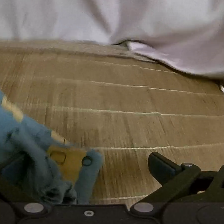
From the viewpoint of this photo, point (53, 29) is 37.0 cm away.
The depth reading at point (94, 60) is 34.4 cm.
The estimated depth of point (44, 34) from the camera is 37.5 cm.
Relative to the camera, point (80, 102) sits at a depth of 25.6 cm.
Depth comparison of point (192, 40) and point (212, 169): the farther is point (192, 40).
